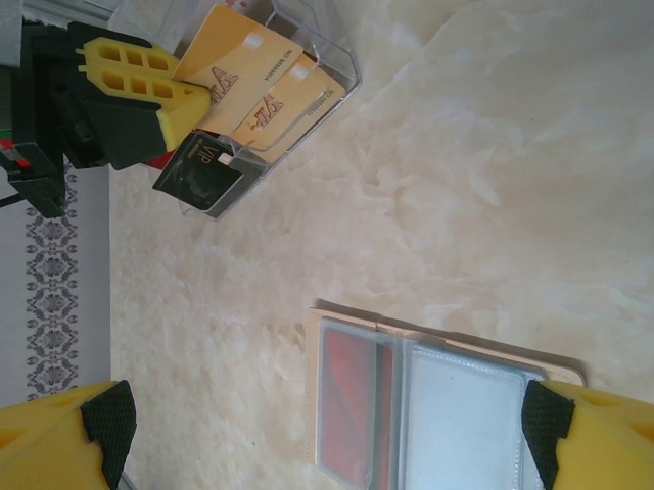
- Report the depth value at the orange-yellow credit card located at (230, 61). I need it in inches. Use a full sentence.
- The z-distance from the camera to the orange-yellow credit card located at (230, 61) is 8.5 in.
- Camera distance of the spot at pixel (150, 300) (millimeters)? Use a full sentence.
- The distance between the lens and the spot at pixel (150, 300) is 505 mm.
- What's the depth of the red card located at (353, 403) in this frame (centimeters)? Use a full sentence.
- From the lens, the red card located at (353, 403) is about 23.1 cm away.
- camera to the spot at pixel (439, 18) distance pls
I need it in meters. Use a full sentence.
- The spot at pixel (439, 18) lies at roughly 0.195 m from the camera.
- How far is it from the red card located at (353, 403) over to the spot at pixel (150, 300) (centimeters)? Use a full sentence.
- The vector from the red card located at (353, 403) to the spot at pixel (150, 300) has a length of 36.3 cm.
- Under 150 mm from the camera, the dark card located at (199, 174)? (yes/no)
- No.
